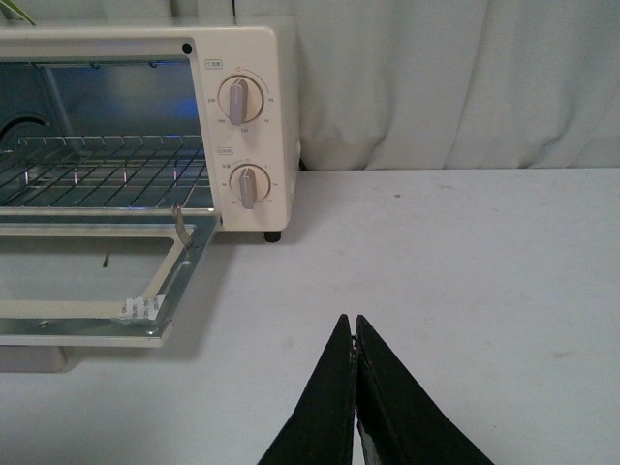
Can you tell me which is farther away, the spot at pixel 381,163 or the oven at 257,116?
Answer:
The spot at pixel 381,163 is farther.
please estimate depth for the spot at pixel 578,240
Roughly is fine.
Answer:
Maybe 41cm.
What's the distance between the spot at pixel 191,349 and the oven at 257,116? Roughly is fine.
Answer:
Around 19cm.
Find the distance between the spot at pixel 518,344 and the camera. Roughly is fine.
Answer:
About 29cm from the camera.
delta depth the spot at pixel 397,144 vs the spot at pixel 191,349? Roughly is fine.
Answer:
Depth difference is 25cm.
How far back from the lens is the spot at pixel 531,22? Roughly is fine.
Answer:
Roughly 45cm.
What distance is the spot at pixel 605,78 from the camera at? Roughly is fine.
Answer:
The depth is 48cm.
